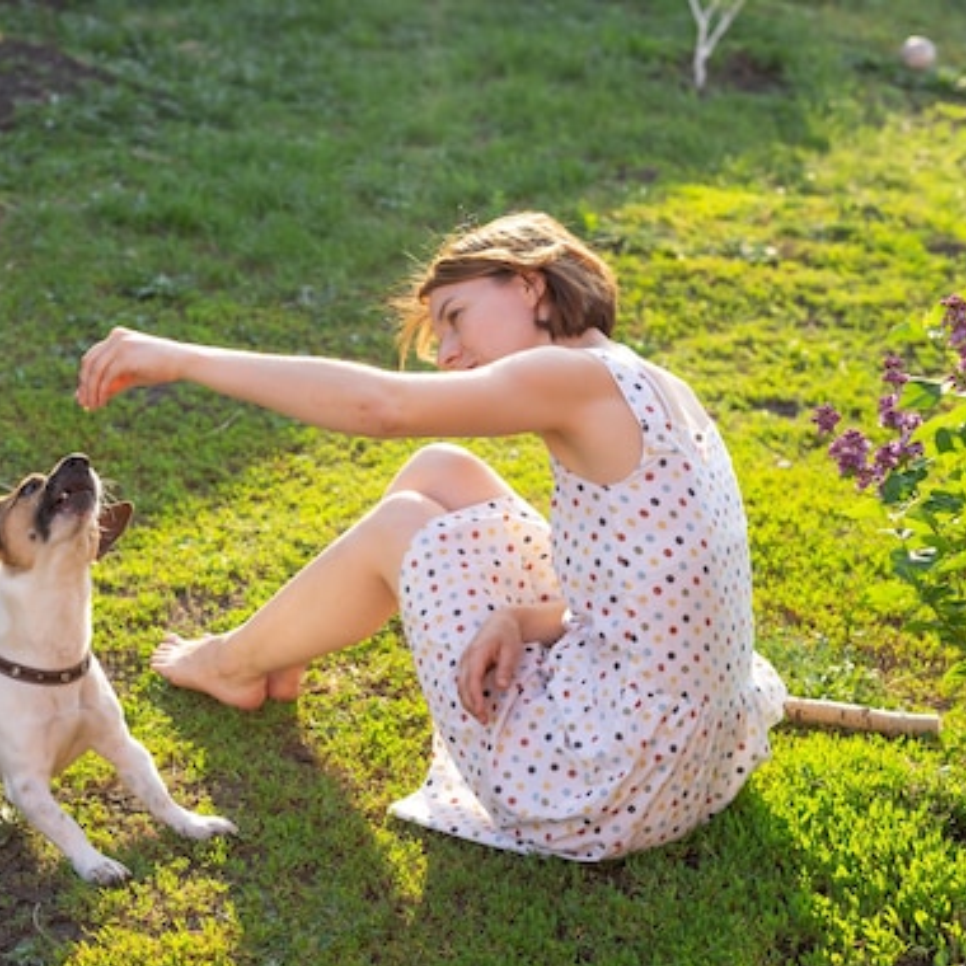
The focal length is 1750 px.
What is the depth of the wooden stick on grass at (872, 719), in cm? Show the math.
Opposite edges: (784, 709), (941, 727)
Real size ≈ 38.4 cm
Apparent size = √((941 - 784)² + (727 - 709)²) = 158 px
Depth = focal length × real size / apparent size = 1750 × 38.4 / 158 = 425.3 cm
